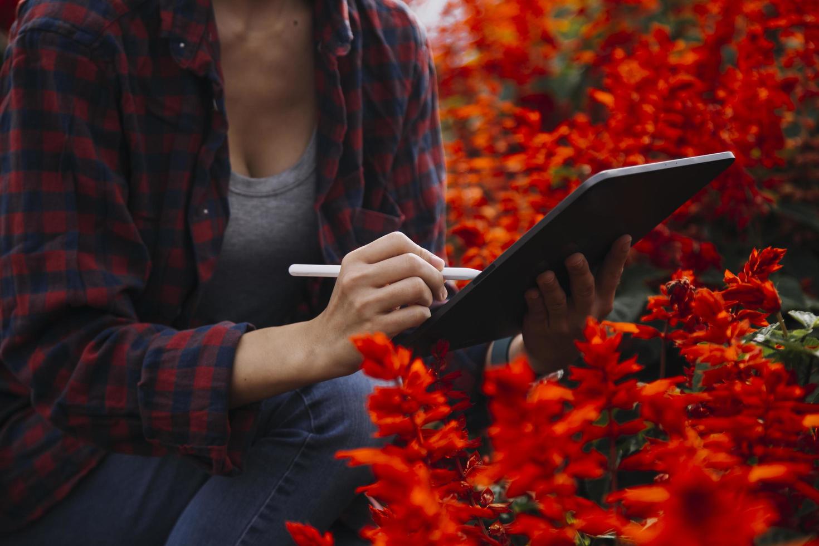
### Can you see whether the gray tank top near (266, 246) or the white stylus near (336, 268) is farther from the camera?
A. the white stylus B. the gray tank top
B. the gray tank top

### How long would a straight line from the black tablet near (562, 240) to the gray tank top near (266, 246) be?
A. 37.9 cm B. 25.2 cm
A. 37.9 cm

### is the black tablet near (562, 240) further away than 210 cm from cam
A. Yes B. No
B. No

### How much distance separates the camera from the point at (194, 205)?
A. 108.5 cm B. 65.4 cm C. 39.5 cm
A. 108.5 cm

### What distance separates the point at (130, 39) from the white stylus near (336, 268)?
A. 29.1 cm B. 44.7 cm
A. 29.1 cm

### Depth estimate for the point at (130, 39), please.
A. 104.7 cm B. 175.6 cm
A. 104.7 cm

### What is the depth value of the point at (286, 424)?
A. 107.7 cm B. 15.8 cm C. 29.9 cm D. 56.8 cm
A. 107.7 cm

